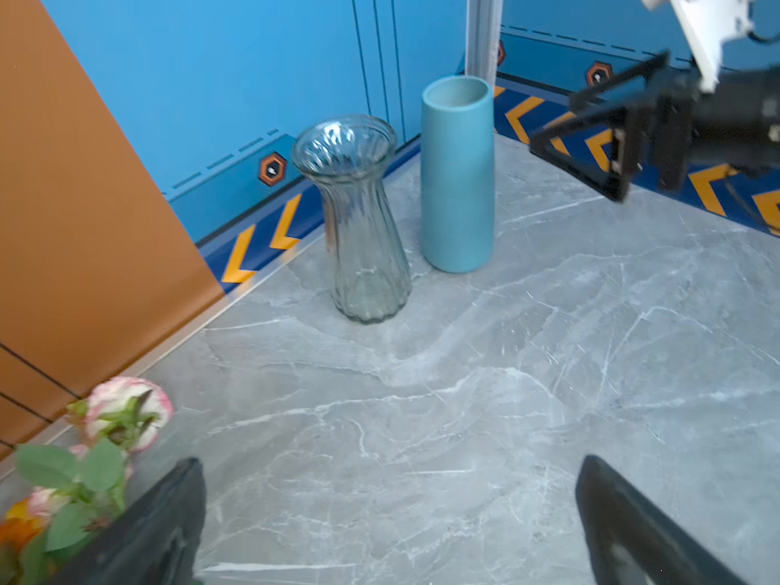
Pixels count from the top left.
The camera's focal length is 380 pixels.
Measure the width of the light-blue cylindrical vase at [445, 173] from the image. 82 millimetres.
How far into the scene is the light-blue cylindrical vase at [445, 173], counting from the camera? 416 millimetres.
